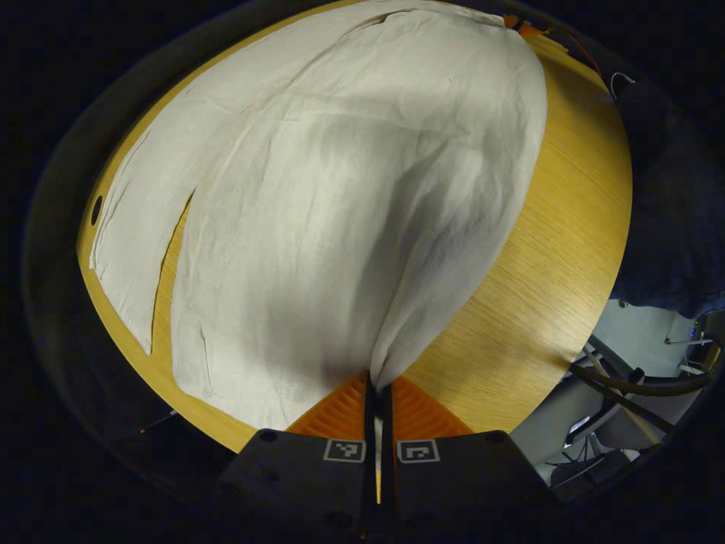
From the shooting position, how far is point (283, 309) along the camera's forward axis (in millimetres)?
153

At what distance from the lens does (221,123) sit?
15.8cm

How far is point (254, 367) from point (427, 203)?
7.09 inches

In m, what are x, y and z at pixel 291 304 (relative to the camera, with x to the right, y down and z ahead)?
(-0.047, 0.024, 0.152)

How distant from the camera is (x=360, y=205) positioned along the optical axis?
14.1 centimetres

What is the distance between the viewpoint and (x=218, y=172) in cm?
15.7

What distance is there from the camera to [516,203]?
0.128 m

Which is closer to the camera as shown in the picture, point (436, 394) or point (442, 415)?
point (442, 415)

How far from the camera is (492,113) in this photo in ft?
0.404

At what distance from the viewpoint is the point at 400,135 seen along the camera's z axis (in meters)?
0.135

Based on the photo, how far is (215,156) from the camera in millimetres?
158

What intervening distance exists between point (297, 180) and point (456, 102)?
13.5 centimetres

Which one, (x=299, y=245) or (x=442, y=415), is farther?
(x=299, y=245)

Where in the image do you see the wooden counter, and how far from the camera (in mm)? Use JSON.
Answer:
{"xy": [541, 287], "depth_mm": 131}

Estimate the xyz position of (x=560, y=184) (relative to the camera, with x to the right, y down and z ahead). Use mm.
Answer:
(144, -75, 122)

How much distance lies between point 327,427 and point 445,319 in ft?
0.320

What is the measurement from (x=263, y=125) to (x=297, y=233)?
114mm
